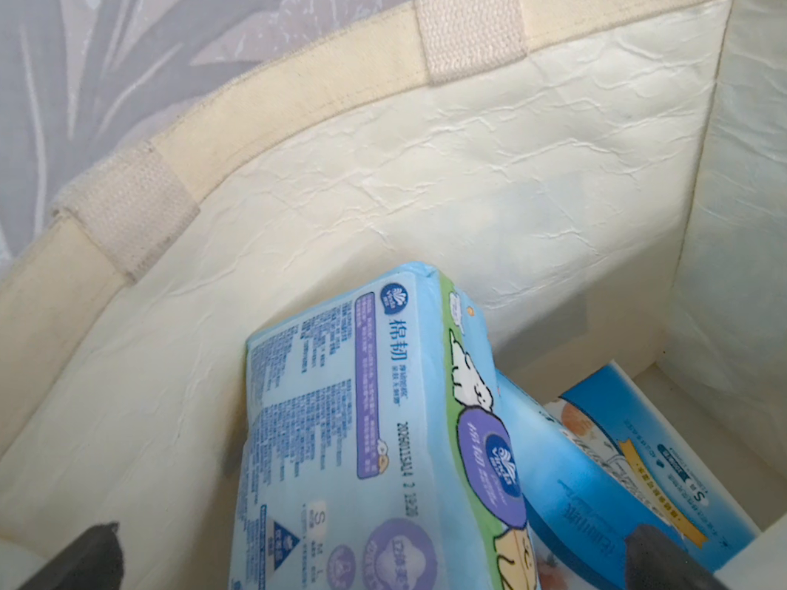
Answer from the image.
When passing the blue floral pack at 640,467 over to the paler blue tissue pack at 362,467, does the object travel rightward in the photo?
No.
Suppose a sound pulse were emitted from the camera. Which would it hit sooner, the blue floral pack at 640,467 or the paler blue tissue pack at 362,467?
The paler blue tissue pack.
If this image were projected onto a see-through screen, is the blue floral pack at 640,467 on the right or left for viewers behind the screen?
Left.
